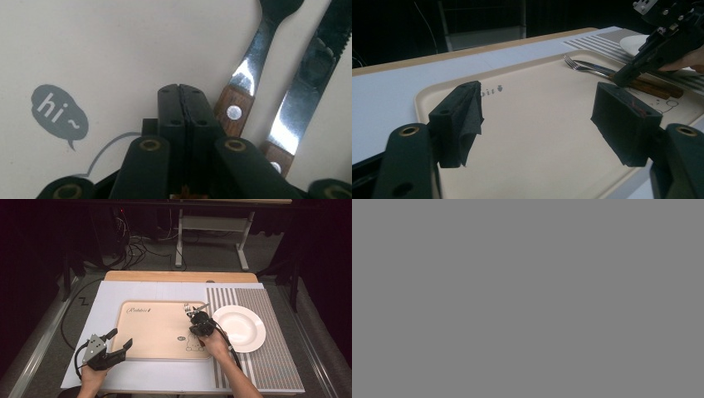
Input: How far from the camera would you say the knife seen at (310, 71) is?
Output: 0.115m.
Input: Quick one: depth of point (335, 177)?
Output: 0.108m.
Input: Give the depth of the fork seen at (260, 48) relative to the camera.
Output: 0.120m.
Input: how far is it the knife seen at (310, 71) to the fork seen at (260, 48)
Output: 0.024m.
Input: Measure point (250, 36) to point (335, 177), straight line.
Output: 0.071m.
